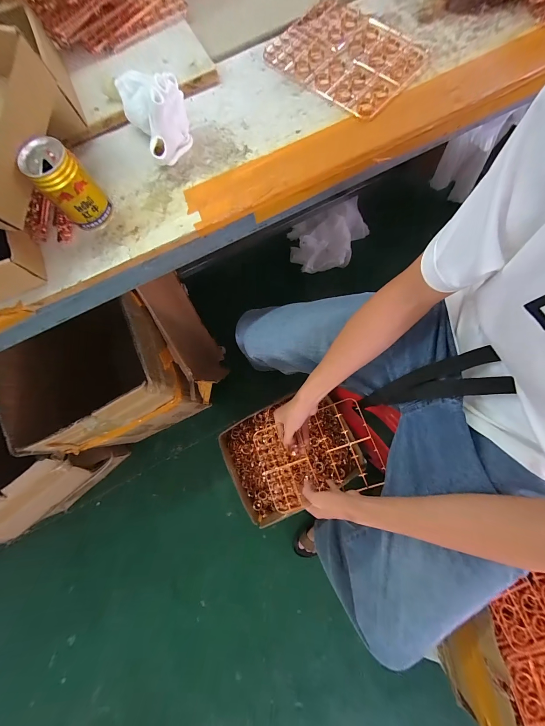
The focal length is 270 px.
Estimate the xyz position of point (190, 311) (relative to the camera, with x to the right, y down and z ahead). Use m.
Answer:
(-0.299, -0.187, 0.970)

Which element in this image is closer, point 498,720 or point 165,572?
point 498,720

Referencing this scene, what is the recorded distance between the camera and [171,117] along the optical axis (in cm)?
37.3

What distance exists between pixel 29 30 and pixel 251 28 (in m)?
0.402

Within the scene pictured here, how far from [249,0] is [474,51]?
422 mm

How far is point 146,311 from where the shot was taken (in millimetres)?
691

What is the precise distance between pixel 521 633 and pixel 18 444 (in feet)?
3.437

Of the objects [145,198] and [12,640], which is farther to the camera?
[12,640]

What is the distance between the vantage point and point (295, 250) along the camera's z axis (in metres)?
1.073

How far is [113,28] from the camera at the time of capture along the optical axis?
0.451 meters

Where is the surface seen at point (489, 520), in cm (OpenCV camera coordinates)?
(27.1, 19.8, 33.3)

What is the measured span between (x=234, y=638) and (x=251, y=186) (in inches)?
49.69

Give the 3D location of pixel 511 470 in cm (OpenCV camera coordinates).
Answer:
(31.2, 14.1, 34.7)

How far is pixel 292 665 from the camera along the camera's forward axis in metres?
0.825

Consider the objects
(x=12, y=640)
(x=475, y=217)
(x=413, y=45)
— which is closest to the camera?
(x=475, y=217)

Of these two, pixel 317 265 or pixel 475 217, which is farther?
pixel 317 265

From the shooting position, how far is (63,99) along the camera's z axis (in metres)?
0.380

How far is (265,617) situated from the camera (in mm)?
886

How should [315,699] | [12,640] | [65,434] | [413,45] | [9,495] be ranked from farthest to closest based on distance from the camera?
[12,640] → [315,699] → [9,495] → [65,434] → [413,45]

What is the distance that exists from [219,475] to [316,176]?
3.092 ft

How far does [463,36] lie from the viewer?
0.435 meters

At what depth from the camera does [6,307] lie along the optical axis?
383 millimetres

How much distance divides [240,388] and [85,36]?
93.7 cm
